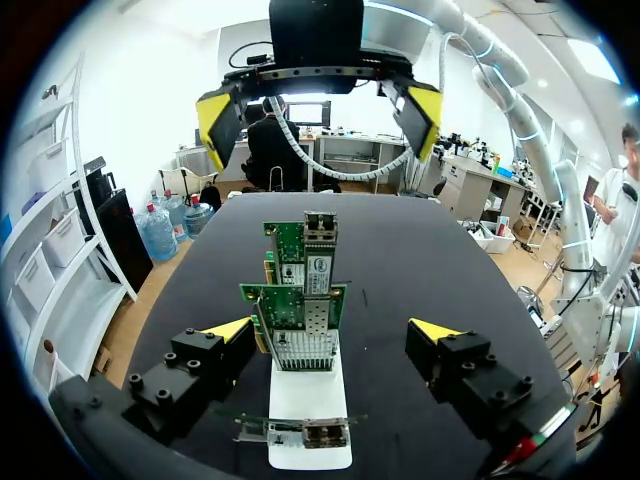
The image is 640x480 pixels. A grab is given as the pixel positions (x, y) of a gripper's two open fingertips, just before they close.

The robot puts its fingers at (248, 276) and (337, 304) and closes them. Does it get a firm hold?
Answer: No

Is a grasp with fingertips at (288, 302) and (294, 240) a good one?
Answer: Yes

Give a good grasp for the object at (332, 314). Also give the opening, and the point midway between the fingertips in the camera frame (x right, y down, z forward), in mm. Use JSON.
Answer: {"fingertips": [[272, 265], [359, 287]], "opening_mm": 51, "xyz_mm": [-9, 17, 114]}

